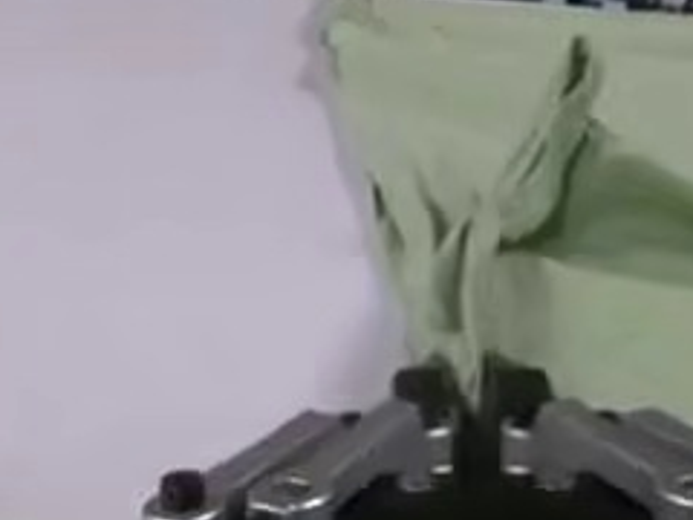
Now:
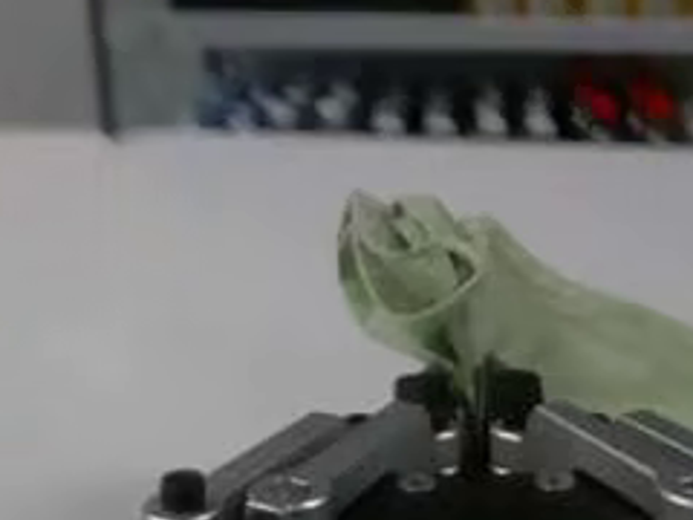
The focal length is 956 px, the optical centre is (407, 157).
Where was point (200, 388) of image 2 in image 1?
out of view
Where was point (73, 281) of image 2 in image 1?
out of view
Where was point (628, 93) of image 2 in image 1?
out of view
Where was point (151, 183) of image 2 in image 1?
out of view
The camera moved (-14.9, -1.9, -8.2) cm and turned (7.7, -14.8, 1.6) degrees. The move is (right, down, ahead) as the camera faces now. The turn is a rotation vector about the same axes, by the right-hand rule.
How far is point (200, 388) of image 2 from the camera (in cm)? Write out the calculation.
In image 1: out of view, so can't triangulate
Estimated depth ≈ 37.0 cm
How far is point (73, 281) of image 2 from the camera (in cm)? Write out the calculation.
In image 1: out of view, so can't triangulate
Estimated depth ≈ 45.2 cm
